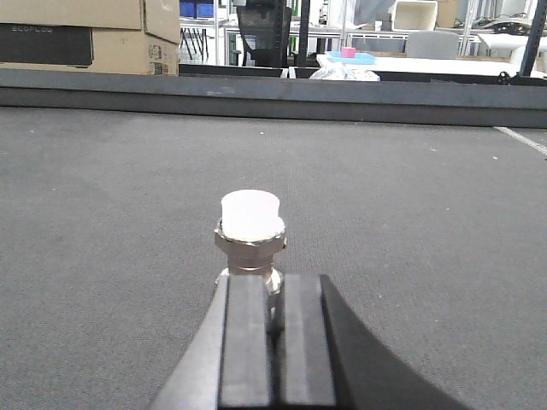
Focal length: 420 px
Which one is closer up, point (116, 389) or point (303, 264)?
point (116, 389)
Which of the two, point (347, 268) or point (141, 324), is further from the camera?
point (347, 268)
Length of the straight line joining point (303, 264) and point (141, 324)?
158mm
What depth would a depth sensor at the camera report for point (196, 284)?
378mm
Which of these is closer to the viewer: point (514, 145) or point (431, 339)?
point (431, 339)
